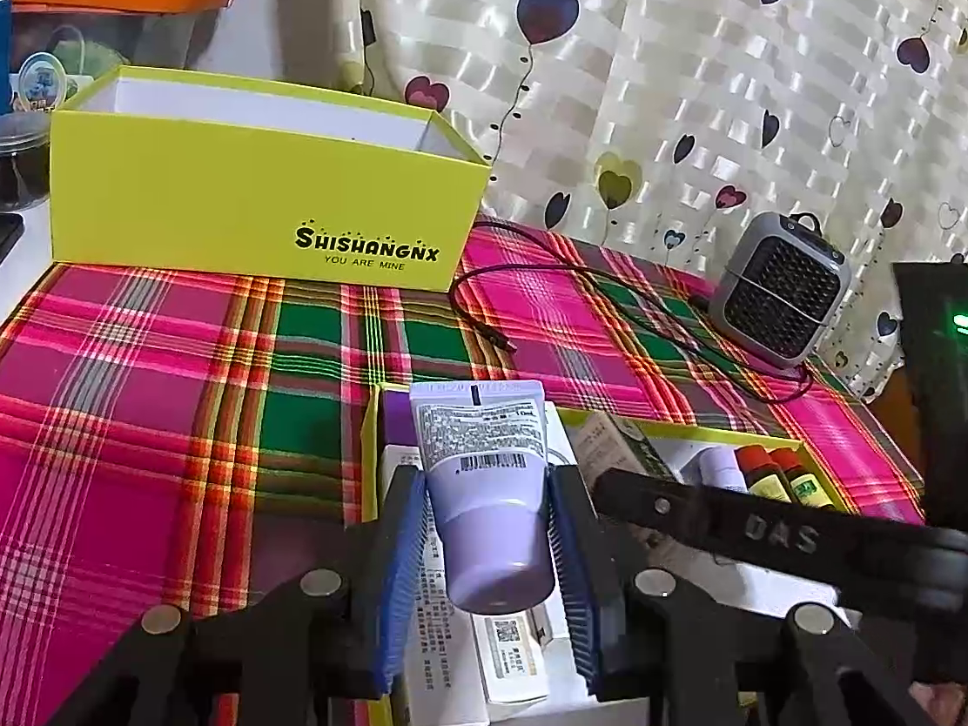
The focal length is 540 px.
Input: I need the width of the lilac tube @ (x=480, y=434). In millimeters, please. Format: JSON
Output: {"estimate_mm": 25}
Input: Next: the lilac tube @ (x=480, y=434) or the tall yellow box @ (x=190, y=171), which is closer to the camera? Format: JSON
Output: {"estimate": "lilac tube"}
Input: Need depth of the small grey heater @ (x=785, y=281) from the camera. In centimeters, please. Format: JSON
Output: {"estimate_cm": 44.8}
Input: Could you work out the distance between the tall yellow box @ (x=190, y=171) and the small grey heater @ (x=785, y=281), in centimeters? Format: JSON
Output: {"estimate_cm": 48.9}
